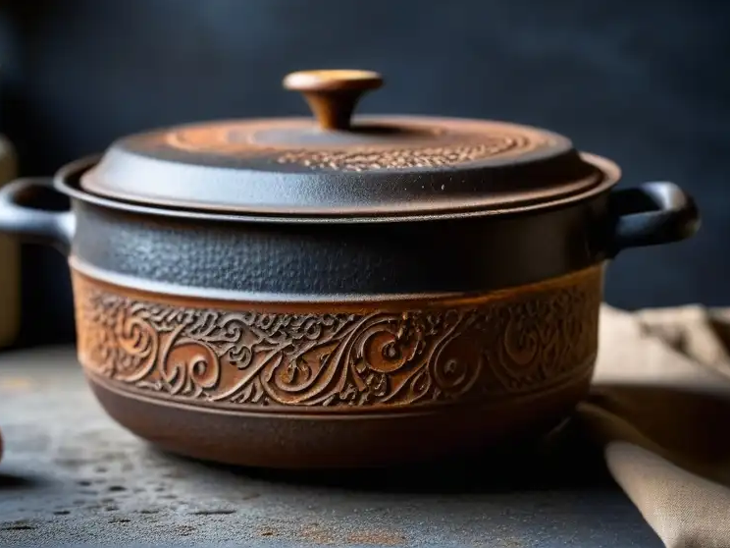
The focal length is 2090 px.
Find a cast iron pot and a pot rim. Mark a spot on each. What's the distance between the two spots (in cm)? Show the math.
Cast iron pot: at (338, 282), depth ≈ 96.3 cm
Pot rim: at (137, 208), depth ≈ 97.8 cm
Gap across the image ≈ 10.0 cm
Depth gap = 97.8 - 96.3 = 1.5 cm
Distance = √(gap across the image² + depth gap²) = √(10.0² + 1.5²) = 10.1 cm
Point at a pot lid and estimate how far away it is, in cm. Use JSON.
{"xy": [345, 162], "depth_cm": 98.2}
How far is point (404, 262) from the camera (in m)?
0.963
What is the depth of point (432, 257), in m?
0.965
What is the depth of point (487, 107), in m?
1.313
